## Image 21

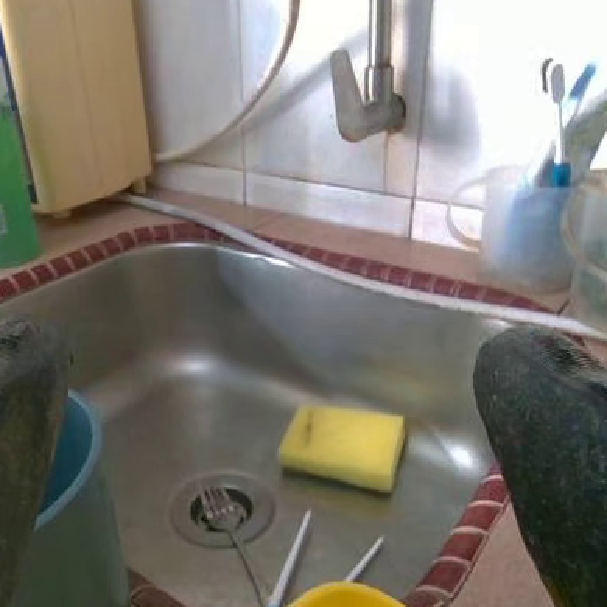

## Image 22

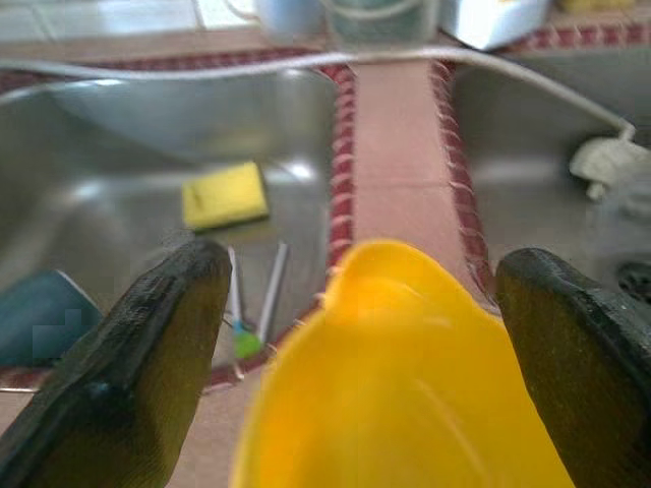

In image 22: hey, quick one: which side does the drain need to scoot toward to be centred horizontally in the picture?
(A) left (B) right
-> A
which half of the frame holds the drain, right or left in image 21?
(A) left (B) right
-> A
